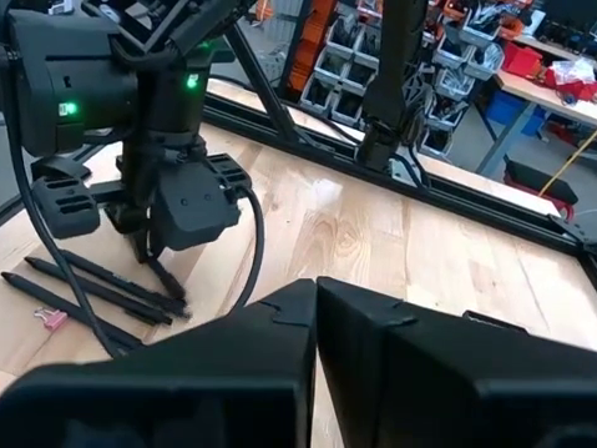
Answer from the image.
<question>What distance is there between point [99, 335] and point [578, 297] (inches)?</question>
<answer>I'd say 24.1 in.</answer>
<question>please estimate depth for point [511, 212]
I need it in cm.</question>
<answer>Point [511, 212] sits about 69.0 cm away.</answer>
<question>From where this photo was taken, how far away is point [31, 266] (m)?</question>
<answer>Roughly 0.346 m from the viewpoint.</answer>
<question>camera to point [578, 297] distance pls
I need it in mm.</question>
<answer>That's 581 mm.</answer>
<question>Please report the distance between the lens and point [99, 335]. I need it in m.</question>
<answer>0.311 m from the camera.</answer>
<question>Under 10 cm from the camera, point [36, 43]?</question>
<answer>No</answer>
